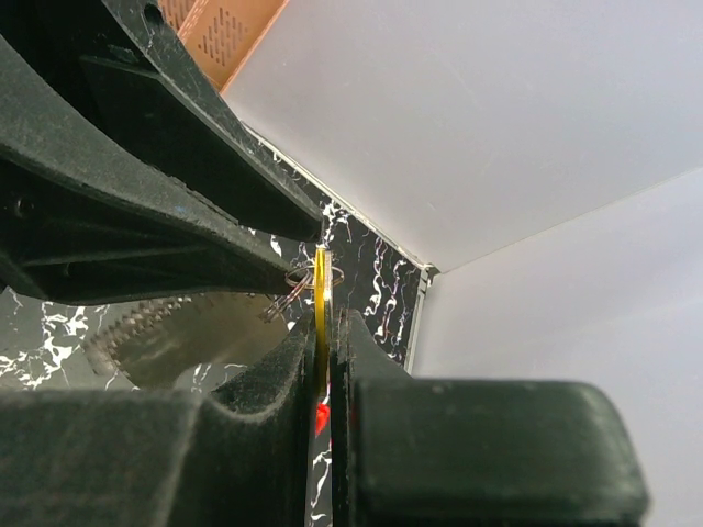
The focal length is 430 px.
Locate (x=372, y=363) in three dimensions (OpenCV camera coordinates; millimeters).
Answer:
(4, 21, 95)

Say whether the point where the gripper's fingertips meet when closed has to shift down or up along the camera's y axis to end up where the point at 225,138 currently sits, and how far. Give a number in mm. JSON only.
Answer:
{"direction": "up", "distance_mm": 56}

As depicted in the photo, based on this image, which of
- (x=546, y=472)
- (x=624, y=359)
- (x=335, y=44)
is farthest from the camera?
(x=335, y=44)

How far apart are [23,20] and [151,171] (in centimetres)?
4.9

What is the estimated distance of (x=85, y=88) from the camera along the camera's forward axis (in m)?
0.121

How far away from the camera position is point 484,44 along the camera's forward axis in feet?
1.960

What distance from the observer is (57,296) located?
132 mm

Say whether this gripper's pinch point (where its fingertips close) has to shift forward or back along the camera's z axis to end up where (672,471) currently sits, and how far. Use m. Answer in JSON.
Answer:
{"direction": "forward", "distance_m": 0.289}

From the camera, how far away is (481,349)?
742 mm

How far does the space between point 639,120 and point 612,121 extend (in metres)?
0.035

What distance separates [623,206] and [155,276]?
0.754m

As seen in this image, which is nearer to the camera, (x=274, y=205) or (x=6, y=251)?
(x=6, y=251)

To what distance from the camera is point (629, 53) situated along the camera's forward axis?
56.0 cm

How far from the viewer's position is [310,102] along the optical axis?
726mm

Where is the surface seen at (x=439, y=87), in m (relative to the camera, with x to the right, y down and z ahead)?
(0.134, -0.276, 0.659)

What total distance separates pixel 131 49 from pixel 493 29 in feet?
1.951

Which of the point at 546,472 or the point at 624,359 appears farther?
the point at 624,359

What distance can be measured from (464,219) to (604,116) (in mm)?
291

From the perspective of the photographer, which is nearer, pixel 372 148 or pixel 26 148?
pixel 26 148

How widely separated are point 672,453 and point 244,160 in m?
0.534

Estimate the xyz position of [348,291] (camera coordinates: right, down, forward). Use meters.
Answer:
(-0.006, 0.043, 0.771)

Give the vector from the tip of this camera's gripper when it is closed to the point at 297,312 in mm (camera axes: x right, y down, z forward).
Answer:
(-79, 54, 531)

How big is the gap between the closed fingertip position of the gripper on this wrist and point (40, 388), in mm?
437

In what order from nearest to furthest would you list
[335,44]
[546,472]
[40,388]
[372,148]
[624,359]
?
[546,472], [40,388], [624,359], [335,44], [372,148]

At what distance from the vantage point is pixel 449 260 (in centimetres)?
93.8

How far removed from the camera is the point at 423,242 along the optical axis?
0.913 meters

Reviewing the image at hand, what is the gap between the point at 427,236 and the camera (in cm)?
89.9
